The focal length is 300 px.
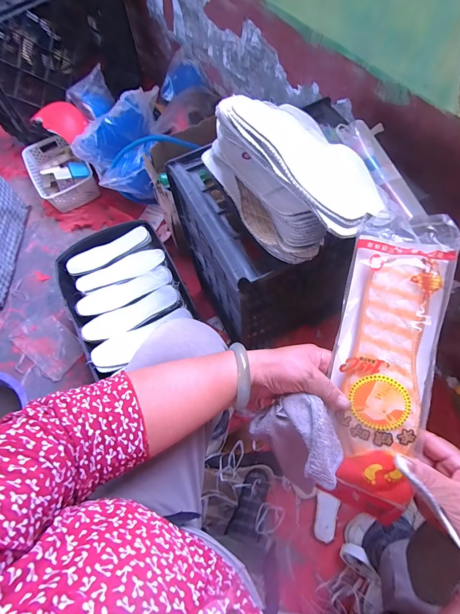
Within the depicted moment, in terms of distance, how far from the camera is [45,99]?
42.73 inches

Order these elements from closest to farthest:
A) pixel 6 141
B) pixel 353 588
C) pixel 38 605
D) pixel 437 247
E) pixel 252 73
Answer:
pixel 38 605 → pixel 437 247 → pixel 353 588 → pixel 252 73 → pixel 6 141

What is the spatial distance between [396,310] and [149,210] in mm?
942

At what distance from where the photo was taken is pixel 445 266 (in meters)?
0.314

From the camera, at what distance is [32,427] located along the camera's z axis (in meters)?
0.262

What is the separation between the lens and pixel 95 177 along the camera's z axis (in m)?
1.006

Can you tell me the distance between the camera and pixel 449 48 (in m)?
0.447

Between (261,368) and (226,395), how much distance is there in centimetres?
4.8

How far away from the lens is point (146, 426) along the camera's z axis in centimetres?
29.1

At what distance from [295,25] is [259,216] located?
516 millimetres

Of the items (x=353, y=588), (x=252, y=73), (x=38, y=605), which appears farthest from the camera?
(x=252, y=73)

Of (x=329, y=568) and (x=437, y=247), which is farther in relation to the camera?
(x=329, y=568)

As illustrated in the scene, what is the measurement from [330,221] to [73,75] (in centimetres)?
139.1

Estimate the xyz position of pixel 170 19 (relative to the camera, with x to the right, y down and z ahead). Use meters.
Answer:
(-0.206, -0.990, 1.034)

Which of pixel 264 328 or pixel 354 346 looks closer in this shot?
pixel 354 346

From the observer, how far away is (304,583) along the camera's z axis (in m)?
0.642

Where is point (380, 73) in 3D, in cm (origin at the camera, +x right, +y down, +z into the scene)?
(27.5, -42.6, 54.8)

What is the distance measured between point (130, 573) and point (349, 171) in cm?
47.7

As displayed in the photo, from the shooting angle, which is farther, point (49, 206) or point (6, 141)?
point (6, 141)

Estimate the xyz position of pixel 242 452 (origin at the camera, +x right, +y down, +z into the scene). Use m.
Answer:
(0.030, 0.349, 0.720)

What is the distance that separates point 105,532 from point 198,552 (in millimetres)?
92

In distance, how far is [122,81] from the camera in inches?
46.72

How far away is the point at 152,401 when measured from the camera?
0.985 feet
